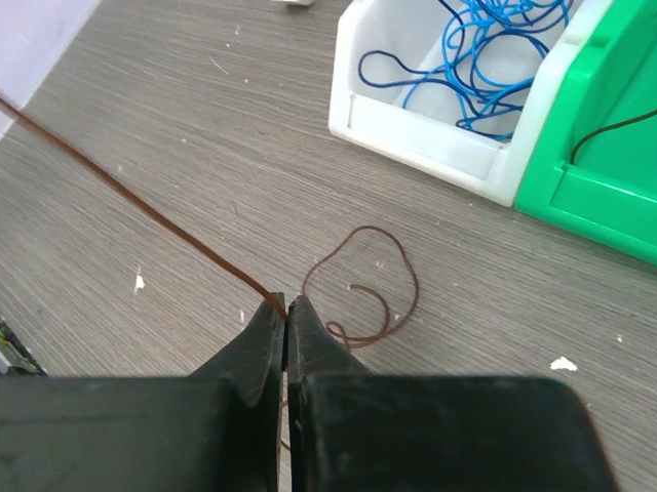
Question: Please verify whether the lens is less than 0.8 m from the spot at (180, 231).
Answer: Yes.

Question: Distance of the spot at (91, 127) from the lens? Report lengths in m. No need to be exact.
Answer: The spot at (91, 127) sits 0.43 m from the camera.

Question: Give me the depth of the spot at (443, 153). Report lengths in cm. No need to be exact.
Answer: The camera sees the spot at (443, 153) at a depth of 24 cm.

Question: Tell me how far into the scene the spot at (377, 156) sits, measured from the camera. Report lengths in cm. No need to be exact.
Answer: From the viewpoint of this photo, the spot at (377, 156) is 30 cm away.

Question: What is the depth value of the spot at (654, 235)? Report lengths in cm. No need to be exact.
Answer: From the viewpoint of this photo, the spot at (654, 235) is 19 cm away.

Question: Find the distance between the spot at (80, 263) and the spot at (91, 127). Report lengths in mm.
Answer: As the crow flies, the spot at (80, 263) to the spot at (91, 127) is 153 mm.

